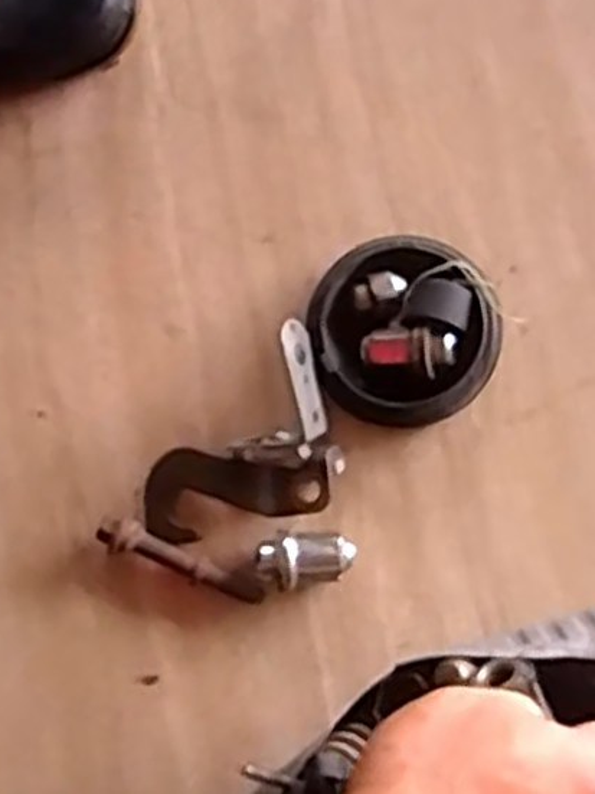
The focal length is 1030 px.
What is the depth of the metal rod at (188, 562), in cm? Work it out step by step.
Endpoints: (98, 527), (267, 591)
Physical size ≈ 8.6 cm
Apparent size = √((267 - 98)² + (591 - 527)²) = 181 px
Depth = focal length · physical size / apparent size = 1030 · 8.6 / 181 = 48.9 cm
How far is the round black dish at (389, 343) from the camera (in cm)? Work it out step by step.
Endpoints: (301, 323), (502, 323)
Physical size ≈ 9.9 cm
Apparent size = 502 - 301 = 201 px
Depth = focal length · physical size / apparent size = 1030 · 9.9 / 201 = 50.7 cm
